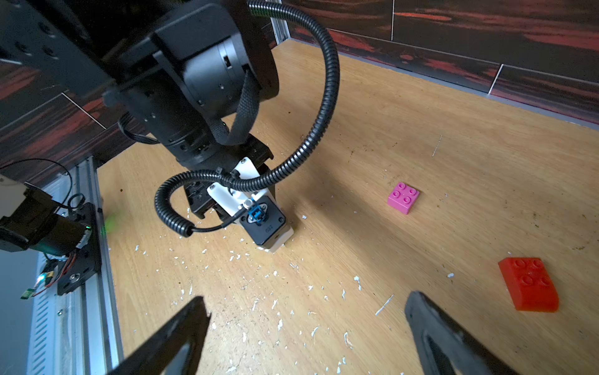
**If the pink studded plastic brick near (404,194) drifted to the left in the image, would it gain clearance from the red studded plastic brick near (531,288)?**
Yes

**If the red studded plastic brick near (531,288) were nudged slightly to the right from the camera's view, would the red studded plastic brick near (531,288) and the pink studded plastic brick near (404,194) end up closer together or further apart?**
Further apart

